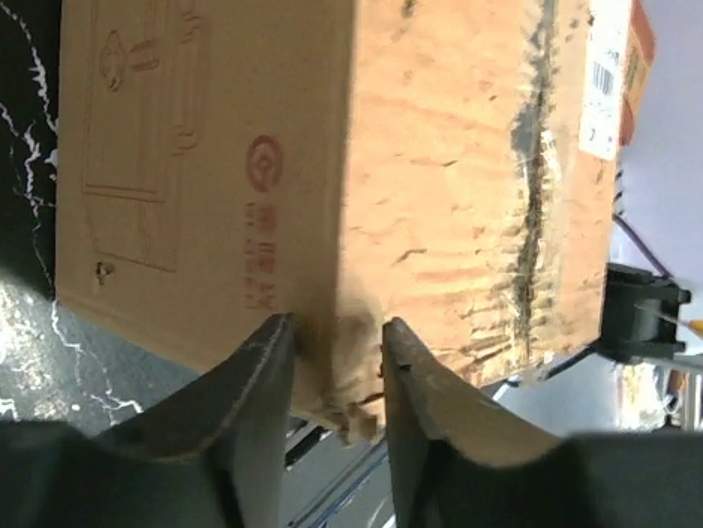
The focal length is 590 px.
What's the distance from my viewpoint to the point at (619,23), in cm? Format: JSON
Answer: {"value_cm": 24.3}
Which one is more in the foreground, the point at (400,429) or the point at (338,233)? Format: JSON
Answer: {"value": "point at (400,429)"}
Estimate how far from the lens the point at (574,20) is. [cm] Format: JSON
Answer: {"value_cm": 21.1}
